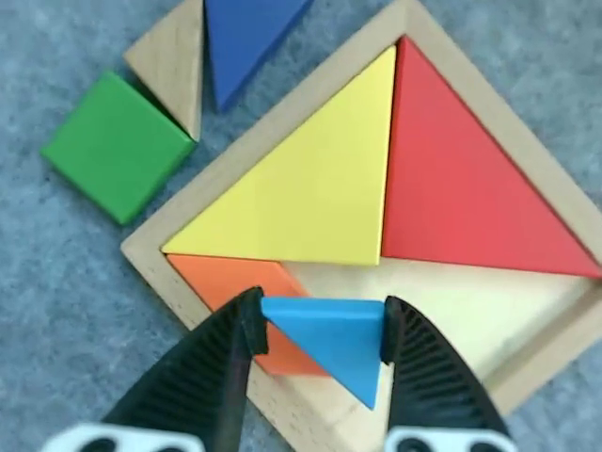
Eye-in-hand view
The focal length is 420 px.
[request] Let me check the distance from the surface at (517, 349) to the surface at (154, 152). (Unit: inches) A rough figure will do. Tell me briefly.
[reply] approx 5 inches
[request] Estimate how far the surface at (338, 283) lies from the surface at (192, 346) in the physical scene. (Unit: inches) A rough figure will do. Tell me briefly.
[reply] 2 inches
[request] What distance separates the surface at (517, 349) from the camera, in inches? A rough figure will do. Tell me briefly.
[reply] About 5 inches.
